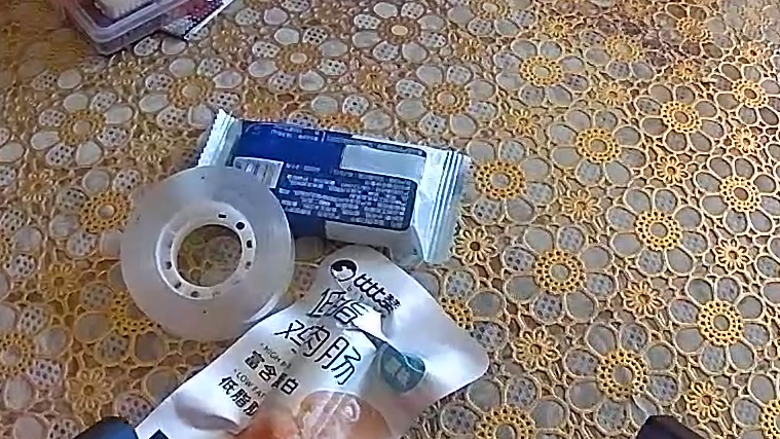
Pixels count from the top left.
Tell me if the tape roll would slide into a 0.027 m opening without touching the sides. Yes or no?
No
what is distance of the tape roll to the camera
About 0.262 m.
